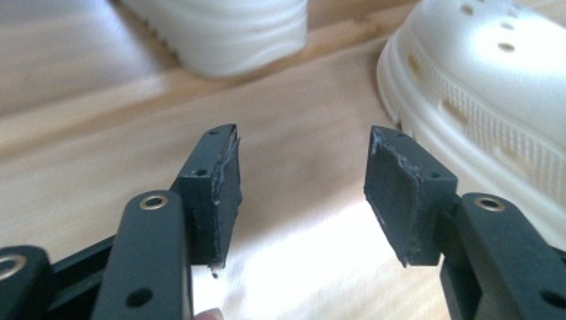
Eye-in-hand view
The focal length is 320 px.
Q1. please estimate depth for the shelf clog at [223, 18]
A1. Approx. 6.3 in

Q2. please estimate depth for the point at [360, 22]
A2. Approx. 10.0 in

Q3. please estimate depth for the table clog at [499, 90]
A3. Approx. 5.5 in

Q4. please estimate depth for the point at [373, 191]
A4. Approx. 4.4 in

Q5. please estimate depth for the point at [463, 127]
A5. Approx. 6.1 in

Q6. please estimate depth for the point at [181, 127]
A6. Approx. 7.2 in

